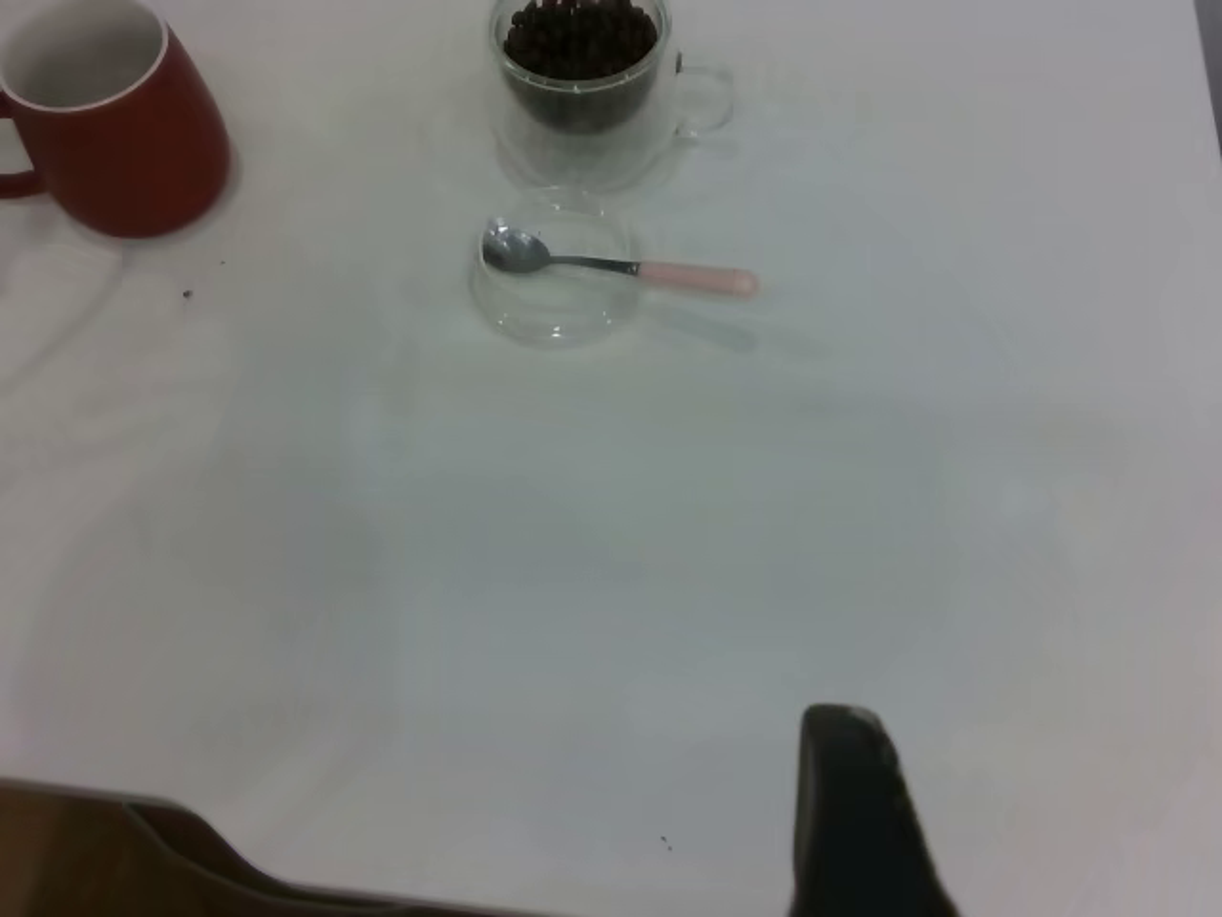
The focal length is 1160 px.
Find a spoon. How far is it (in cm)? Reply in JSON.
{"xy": [510, 249], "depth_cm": 57.5}
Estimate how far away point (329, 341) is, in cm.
55.8
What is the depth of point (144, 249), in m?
0.58
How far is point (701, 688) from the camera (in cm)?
47.3
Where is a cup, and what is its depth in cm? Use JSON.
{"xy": [107, 104], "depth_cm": 51.3}
